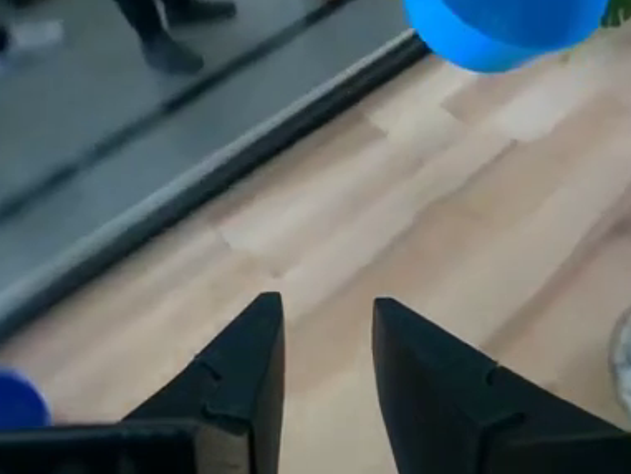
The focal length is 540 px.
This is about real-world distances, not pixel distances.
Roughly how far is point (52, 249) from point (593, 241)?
1515 mm

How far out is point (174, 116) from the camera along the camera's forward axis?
1799 millimetres

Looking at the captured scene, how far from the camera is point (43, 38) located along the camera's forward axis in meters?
2.054

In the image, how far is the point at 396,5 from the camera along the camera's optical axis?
2.015m

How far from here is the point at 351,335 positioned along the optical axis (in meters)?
0.379

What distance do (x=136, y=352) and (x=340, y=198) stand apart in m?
0.200

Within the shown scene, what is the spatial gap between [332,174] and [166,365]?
0.205 metres

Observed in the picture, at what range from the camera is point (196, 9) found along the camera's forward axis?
2.012 meters

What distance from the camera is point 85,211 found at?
1615 mm

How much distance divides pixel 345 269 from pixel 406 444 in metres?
0.323

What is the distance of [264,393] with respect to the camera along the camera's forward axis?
70mm

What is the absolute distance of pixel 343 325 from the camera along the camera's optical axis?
15.14 inches

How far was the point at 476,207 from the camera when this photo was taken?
0.427m

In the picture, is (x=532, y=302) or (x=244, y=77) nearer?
(x=532, y=302)

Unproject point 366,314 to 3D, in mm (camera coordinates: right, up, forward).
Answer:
(36, -55, 388)

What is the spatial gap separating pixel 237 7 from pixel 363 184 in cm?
190.7

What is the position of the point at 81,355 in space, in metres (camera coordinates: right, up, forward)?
(-0.175, -0.089, 0.393)

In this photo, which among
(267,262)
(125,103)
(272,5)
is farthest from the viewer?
(272,5)

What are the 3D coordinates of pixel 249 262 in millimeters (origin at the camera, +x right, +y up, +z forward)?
(-53, -20, 421)

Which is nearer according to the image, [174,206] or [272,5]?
[174,206]

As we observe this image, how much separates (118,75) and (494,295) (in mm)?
1910

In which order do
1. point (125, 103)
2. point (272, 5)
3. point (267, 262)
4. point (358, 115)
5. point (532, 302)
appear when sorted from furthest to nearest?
1. point (272, 5)
2. point (125, 103)
3. point (358, 115)
4. point (267, 262)
5. point (532, 302)

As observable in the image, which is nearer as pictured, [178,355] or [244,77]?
[178,355]
